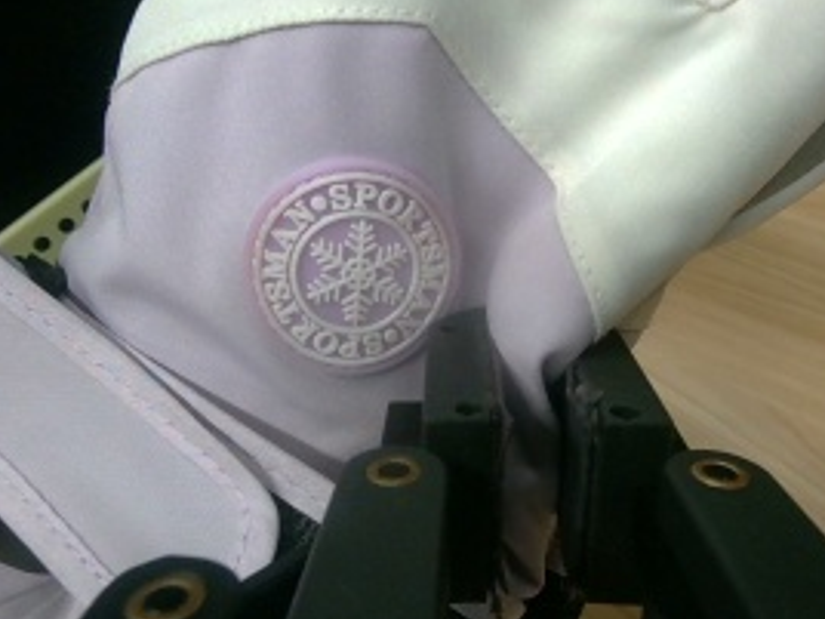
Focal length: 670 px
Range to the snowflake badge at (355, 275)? 9.1 cm
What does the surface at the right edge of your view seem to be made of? Light wood or wood-look laminate
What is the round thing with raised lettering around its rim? A Sportsman snowflake badge
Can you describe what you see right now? My black gripper jaws are closed around a fold of a pale lilac and white fabric item with a round raised emblem on it, with a light wood-grain surface off to the right.
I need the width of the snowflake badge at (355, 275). 2.7 cm
